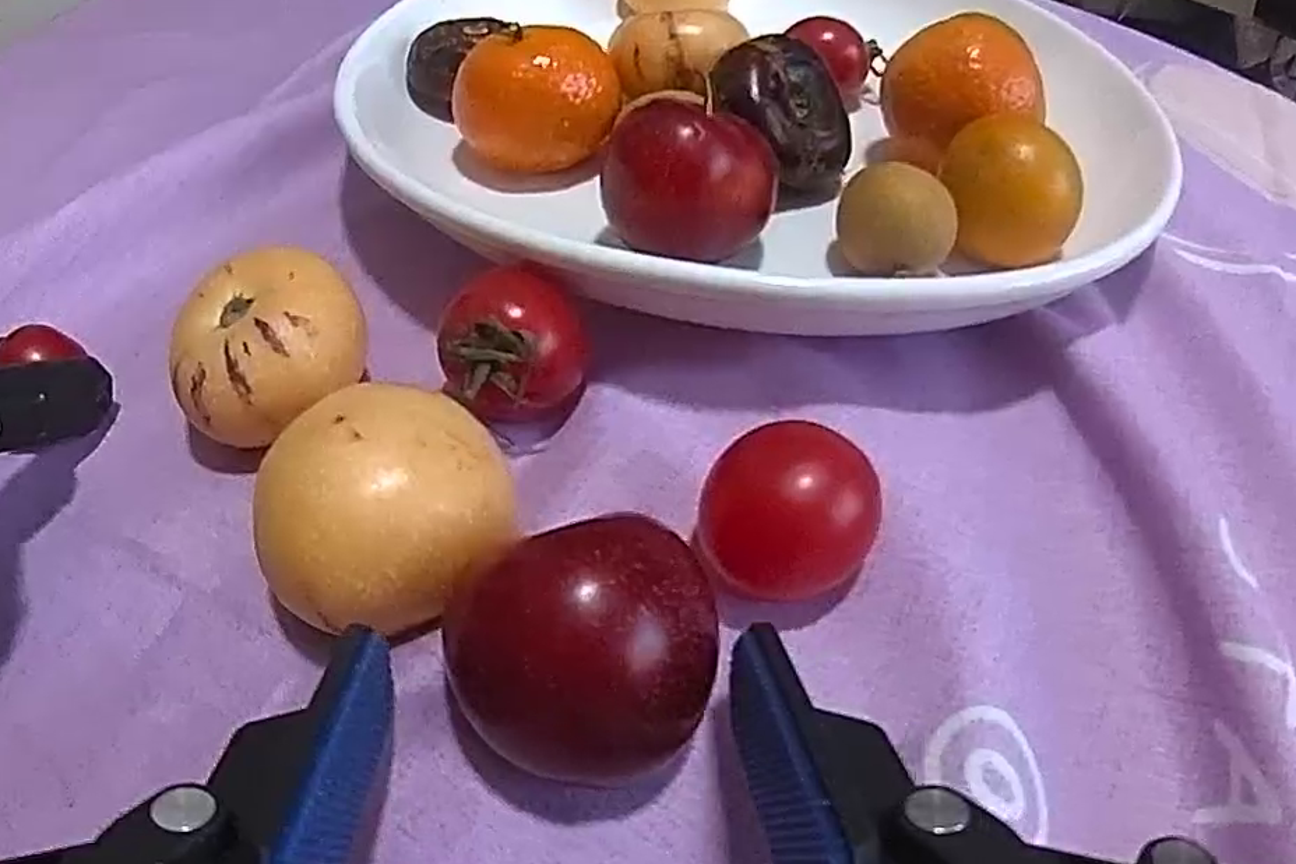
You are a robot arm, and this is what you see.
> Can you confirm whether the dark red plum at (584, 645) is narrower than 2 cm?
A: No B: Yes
A
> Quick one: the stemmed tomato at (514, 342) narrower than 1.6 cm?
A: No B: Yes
A
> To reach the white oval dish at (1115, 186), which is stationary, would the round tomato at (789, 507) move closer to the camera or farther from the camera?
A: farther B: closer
A
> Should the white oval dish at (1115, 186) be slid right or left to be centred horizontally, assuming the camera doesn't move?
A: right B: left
B
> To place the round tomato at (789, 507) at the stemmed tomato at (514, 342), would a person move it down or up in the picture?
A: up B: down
A
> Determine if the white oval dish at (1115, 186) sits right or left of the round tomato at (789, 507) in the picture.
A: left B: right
B
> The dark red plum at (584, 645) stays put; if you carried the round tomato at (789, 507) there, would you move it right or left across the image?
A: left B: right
A
